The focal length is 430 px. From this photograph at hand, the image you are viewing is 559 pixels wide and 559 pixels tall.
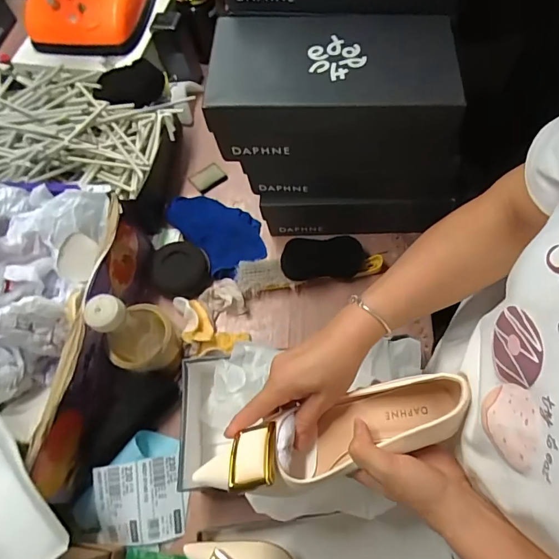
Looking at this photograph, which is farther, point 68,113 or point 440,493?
point 68,113

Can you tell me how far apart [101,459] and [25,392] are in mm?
123

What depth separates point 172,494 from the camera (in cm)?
56.9

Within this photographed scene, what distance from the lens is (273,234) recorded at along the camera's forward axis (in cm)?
72.2

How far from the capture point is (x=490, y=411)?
290mm

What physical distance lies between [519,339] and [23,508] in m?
0.478

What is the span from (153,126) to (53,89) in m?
0.171

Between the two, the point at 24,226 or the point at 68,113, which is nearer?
the point at 24,226

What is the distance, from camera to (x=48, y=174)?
2.293ft

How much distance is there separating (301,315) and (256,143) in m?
0.279

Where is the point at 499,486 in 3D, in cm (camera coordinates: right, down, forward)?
(16.2, 15.2, 29.1)

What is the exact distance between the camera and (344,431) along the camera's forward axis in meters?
0.400

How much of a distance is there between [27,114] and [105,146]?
11.7cm

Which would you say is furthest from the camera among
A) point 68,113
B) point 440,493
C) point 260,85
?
point 68,113

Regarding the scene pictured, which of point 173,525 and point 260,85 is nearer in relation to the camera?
point 260,85

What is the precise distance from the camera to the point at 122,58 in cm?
76.7

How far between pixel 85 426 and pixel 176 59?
0.663m

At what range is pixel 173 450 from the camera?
595 mm

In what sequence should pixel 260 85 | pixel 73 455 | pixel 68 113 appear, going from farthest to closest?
pixel 68 113 → pixel 73 455 → pixel 260 85

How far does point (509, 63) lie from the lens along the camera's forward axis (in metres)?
0.970

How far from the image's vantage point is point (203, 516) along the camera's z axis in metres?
0.564

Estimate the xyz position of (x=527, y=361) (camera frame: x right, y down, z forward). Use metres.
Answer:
(0.161, 0.054, 0.255)

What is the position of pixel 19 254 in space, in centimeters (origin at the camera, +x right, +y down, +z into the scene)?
(-32.0, -3.2, 59.1)
